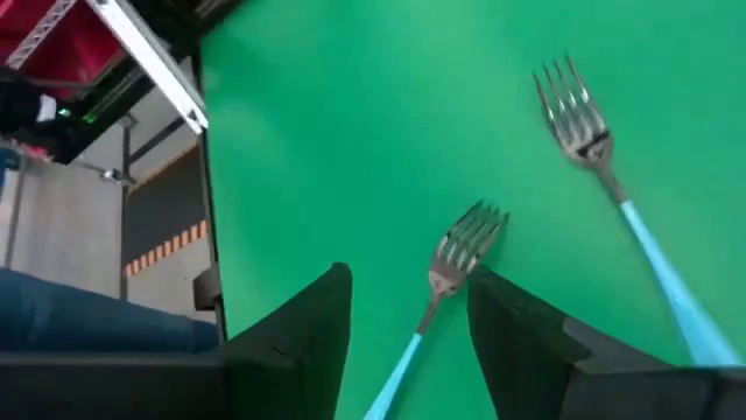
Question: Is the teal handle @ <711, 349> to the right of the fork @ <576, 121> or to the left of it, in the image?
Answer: right

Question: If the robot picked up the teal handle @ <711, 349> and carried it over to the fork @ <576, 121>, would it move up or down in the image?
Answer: up

